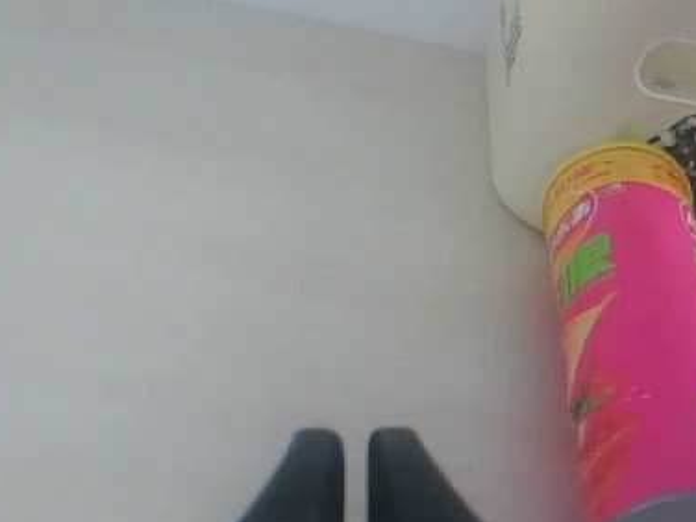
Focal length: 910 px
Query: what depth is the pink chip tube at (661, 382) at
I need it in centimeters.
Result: The camera is 30.2cm from the pink chip tube at (661, 382).
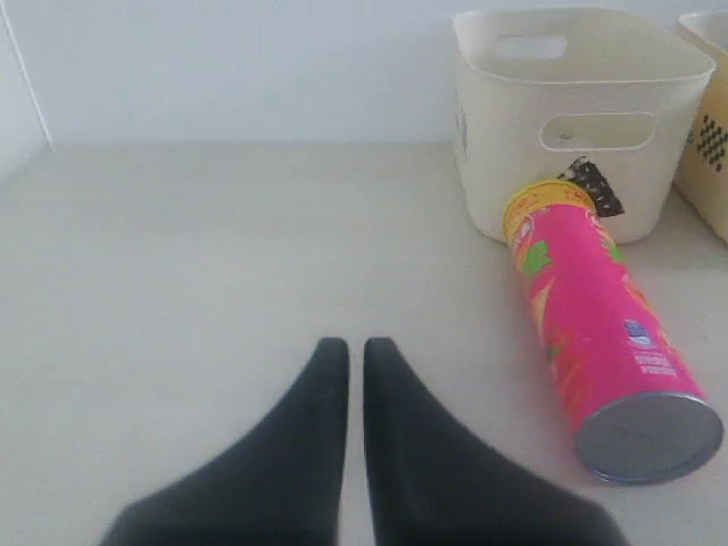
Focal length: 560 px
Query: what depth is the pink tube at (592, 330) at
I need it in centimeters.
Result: The camera is 30.0cm from the pink tube at (592, 330).
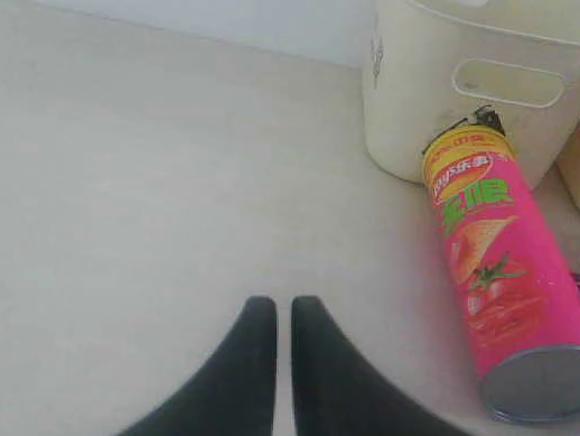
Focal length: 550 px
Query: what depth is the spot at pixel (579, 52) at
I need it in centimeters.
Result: The camera is 37.8cm from the spot at pixel (579, 52).
